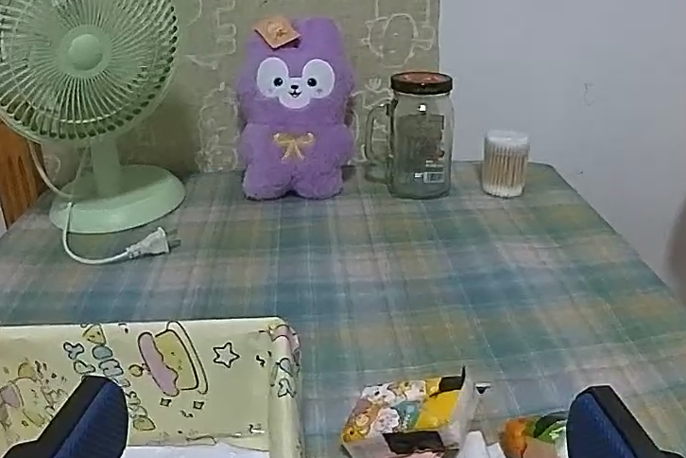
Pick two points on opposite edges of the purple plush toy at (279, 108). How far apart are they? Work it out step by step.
Real size ≈ 12.5 cm
Edge pixels: (242, 109), (347, 107)
Size in pixels = √((347 − 242)² + (109 − 107)²) = 105 px
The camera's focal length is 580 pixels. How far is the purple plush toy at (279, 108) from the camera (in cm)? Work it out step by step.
Depth = focal length × real size / size in pixels = 580 × 12.5 / 105 = 69.0 cm
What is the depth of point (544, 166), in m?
0.80
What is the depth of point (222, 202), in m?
0.69
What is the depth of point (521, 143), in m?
0.67
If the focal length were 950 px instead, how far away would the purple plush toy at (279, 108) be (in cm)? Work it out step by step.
Depth = focal length × real size / size in pixels = 950 × 12.5 / 105 = 113.1 cm
